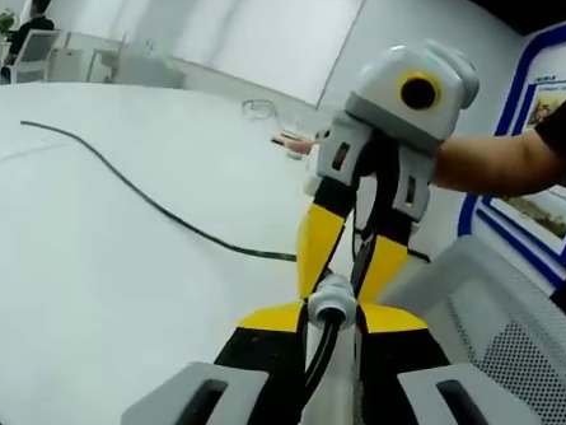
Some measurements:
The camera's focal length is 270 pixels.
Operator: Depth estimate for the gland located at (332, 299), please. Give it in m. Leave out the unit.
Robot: 0.117
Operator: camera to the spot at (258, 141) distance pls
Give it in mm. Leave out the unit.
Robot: 1030
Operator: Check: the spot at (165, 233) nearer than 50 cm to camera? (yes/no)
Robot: Yes
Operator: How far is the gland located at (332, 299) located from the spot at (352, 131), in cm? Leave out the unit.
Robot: 11.3
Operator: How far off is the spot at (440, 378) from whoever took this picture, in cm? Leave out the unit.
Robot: 5.0
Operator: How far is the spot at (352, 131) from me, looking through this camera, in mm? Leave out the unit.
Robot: 173
